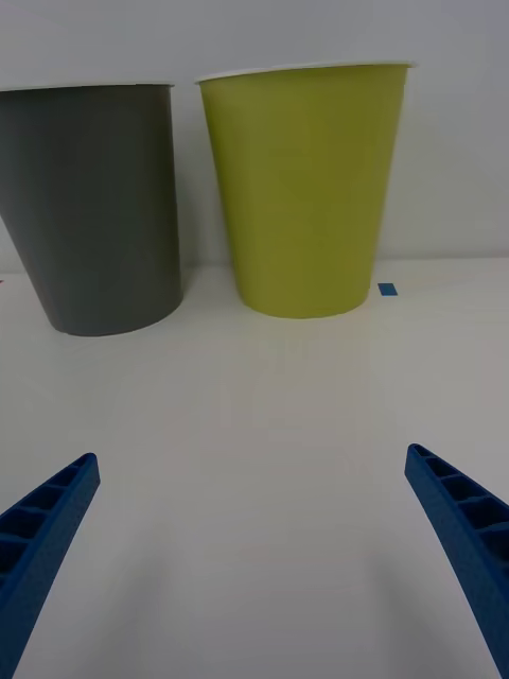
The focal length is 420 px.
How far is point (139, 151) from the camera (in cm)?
37.4
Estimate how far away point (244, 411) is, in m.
0.32
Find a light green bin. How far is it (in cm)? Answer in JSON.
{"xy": [302, 177], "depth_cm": 37.0}
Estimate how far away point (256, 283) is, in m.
0.45
